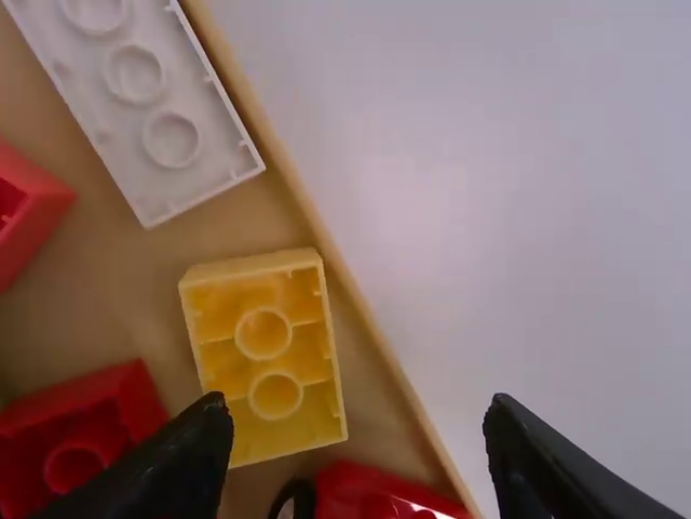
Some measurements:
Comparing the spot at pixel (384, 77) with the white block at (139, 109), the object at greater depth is the spot at pixel (384, 77).
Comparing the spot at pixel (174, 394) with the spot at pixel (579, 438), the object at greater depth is the spot at pixel (579, 438).
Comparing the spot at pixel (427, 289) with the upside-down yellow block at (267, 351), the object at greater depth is the spot at pixel (427, 289).
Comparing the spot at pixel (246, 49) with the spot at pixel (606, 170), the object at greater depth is the spot at pixel (606, 170).
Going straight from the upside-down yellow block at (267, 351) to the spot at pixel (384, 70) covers 84 millimetres.
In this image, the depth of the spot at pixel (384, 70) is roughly 120 millimetres.
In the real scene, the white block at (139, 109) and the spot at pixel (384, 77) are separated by 65 millimetres, point to point.
